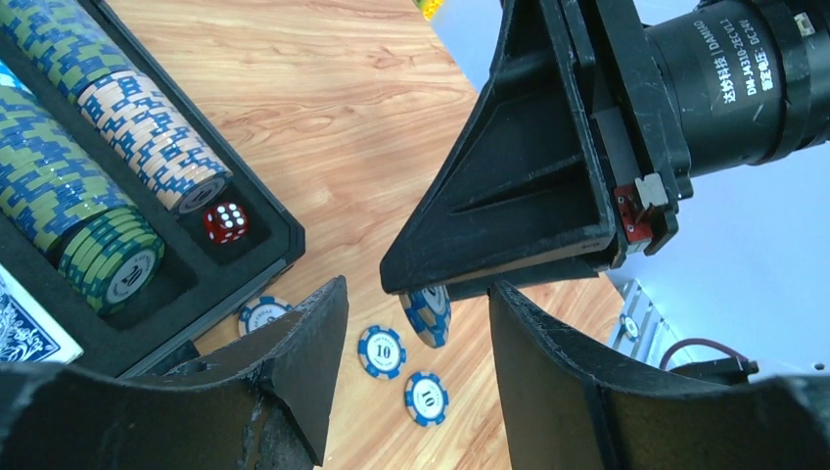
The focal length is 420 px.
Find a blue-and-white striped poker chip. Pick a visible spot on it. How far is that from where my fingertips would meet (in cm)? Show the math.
Where the fingertips would meet: at (418, 288), depth: about 14.9 cm
Blue-and-white striped poker chip: at (266, 307), depth: about 26.8 cm
Ahead = object depth - fingertip depth = 26.8 - 14.9 = 11.9 cm
Right of the fingertips: about -9.8 cm
Down from the fingertips: about 2.6 cm
Straight-line distance = sqrt(ahead^2 + right^2 + down^2) = sqrt(11.9^2 + (-9.8)^2 + 2.6^2) = 15.6 cm
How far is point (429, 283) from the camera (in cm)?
14.5
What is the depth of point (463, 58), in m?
0.687
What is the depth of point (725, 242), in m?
0.573
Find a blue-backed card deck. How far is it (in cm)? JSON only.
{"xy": [35, 340], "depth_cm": 15.0}
